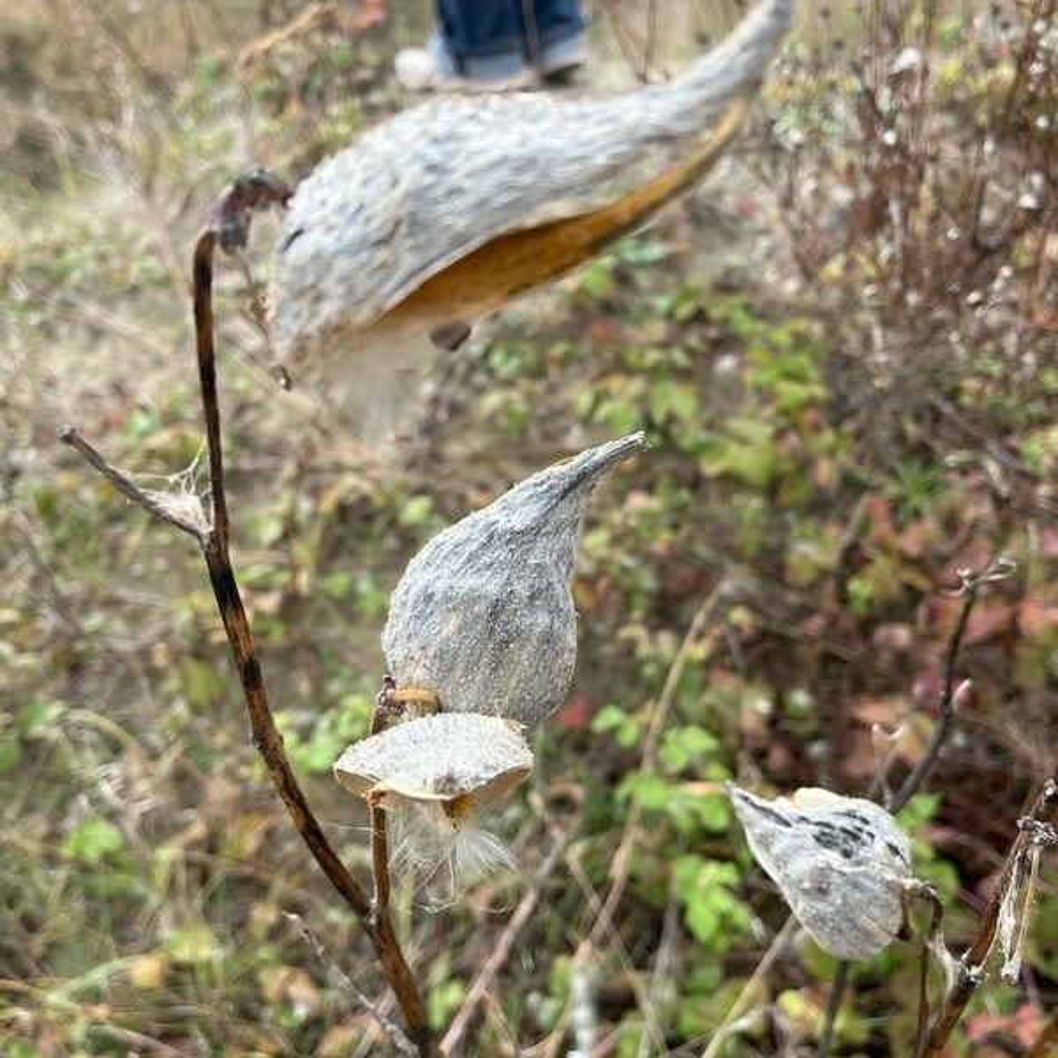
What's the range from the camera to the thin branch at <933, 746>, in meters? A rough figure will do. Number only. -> 0.64
